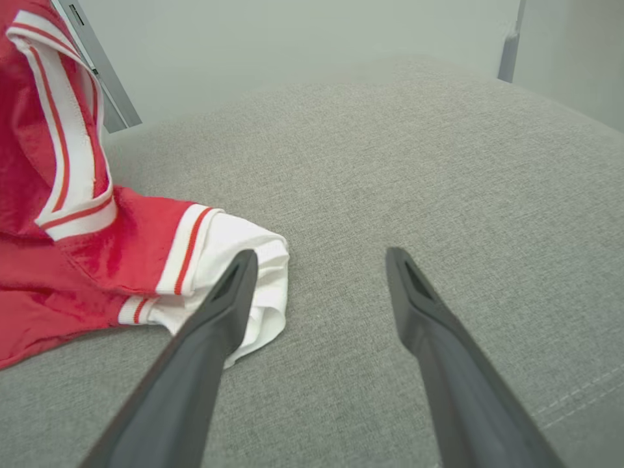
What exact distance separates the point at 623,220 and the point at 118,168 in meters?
0.416

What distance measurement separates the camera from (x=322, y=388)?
0.523 feet

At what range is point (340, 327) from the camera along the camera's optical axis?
0.176 meters

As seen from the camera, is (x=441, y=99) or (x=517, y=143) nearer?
(x=517, y=143)

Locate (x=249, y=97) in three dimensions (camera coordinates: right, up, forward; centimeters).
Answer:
(-8.1, 17.9, 41.9)

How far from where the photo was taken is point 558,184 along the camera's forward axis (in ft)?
0.742

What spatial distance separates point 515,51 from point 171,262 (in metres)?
1.055

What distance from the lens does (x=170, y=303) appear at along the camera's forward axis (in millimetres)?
178

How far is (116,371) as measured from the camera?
6.81 inches

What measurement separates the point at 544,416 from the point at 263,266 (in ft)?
0.498

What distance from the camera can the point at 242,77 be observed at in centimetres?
70.9

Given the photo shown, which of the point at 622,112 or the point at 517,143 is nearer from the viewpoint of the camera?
the point at 517,143

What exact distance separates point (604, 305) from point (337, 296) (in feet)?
0.473

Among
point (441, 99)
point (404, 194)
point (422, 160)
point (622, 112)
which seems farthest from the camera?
point (622, 112)

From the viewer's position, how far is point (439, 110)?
0.314m

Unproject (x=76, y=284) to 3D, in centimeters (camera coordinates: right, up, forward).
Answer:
(-14.6, -3.1, 19.4)

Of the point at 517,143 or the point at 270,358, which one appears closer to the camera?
the point at 270,358

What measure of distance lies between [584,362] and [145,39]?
0.786m

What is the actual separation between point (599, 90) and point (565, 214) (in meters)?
1.242

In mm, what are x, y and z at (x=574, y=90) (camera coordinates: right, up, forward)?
(854, 466, 1021)

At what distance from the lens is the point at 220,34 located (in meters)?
0.646

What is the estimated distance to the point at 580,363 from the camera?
0.512ft

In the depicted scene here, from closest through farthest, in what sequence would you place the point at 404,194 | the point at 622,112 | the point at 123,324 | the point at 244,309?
the point at 244,309 < the point at 123,324 < the point at 404,194 < the point at 622,112
